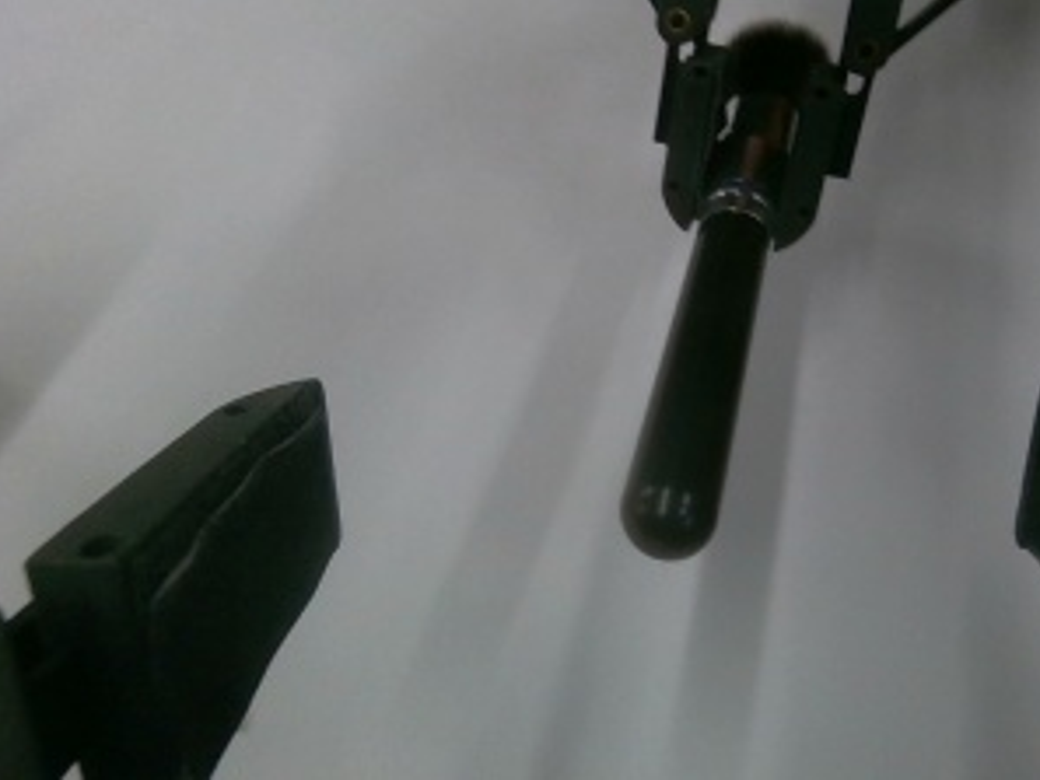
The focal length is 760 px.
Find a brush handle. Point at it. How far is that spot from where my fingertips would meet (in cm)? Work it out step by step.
Where the fingertips would meet: pixel (664, 410), depth ~ 11.4 cm
Brush handle: pixel (674, 491), depth ~ 12.1 cm
Forward = object depth - fingertip depth = 12.1 - 11.4 = 0.7 cm
Right of the fingertips ~ 0.2 cm
Down from the fingertips ~ 1.4 cm
Straight-line distance = sqrt(forward**2 + right**2 + down**2) = sqrt(0.7**2 + 0.2**2 + 1.4**2) = 1.6 cm
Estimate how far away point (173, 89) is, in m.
0.291
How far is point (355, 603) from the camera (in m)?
0.188
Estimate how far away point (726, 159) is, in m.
0.178
